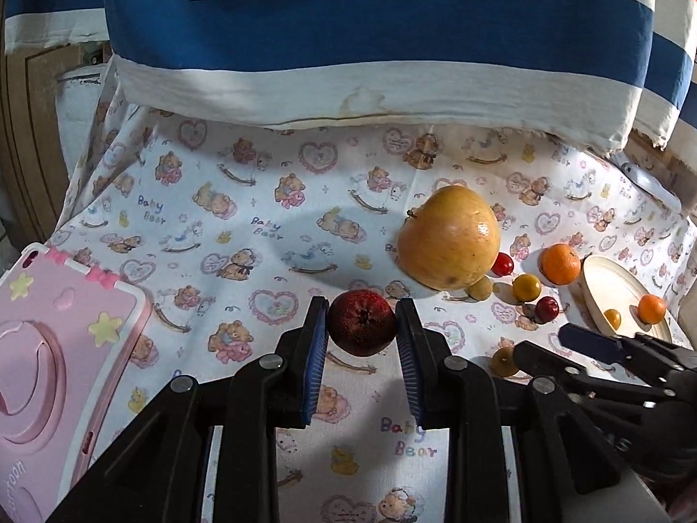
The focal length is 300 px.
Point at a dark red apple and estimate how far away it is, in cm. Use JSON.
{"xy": [363, 328], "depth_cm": 10.5}
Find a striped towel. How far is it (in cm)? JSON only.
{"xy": [375, 21], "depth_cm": 15.9}
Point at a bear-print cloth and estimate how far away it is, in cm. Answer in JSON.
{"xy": [244, 215], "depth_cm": 27.9}
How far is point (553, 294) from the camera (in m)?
0.279
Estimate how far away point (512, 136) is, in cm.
24.5
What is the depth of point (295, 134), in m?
0.258
